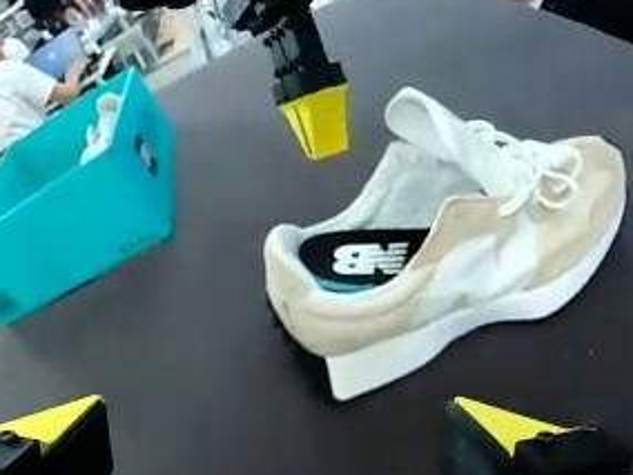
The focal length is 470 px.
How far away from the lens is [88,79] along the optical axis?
1.883m

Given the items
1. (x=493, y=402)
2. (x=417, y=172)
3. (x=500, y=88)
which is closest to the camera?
(x=493, y=402)

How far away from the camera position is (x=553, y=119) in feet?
1.457

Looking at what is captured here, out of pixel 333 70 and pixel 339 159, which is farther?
pixel 339 159

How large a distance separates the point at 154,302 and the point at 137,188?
0.432ft

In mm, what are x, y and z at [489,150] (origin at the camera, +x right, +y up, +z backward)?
(99, 49, -254)

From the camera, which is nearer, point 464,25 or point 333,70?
point 333,70

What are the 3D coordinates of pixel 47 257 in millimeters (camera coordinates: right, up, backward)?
(-331, -26, -516)

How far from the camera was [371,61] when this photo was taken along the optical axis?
706mm

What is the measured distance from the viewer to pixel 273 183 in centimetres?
55.2

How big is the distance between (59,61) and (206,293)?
210.1 cm

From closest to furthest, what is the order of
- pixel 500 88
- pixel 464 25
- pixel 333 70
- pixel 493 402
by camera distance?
pixel 333 70 → pixel 493 402 → pixel 500 88 → pixel 464 25

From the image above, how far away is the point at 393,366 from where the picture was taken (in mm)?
302

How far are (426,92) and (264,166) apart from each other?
23.0 cm

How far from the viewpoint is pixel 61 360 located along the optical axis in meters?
0.462

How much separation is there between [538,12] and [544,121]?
0.322 meters

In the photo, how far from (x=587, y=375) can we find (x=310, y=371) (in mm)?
199

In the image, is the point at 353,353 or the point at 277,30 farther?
the point at 353,353

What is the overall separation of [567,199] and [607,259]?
0.081 metres

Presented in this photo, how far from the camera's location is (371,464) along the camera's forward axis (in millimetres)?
276

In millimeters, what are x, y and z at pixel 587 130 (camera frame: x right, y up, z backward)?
(276, 105, -413)

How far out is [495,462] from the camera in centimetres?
8.0

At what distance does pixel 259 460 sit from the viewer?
0.305 metres
